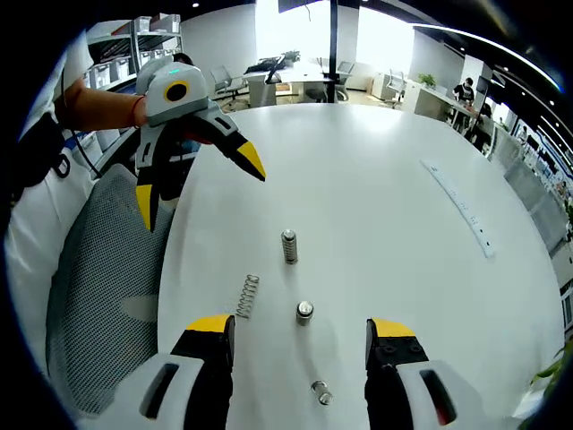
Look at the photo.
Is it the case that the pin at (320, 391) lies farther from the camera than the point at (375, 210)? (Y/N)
N

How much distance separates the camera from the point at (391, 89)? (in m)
Approx. 2.870 m

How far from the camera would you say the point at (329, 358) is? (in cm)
Approx. 17.0 cm

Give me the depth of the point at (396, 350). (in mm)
Approx. 66 mm

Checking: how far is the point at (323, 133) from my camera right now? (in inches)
Approx. 17.8 in

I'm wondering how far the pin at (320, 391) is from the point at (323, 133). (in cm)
Approx. 52.5 cm

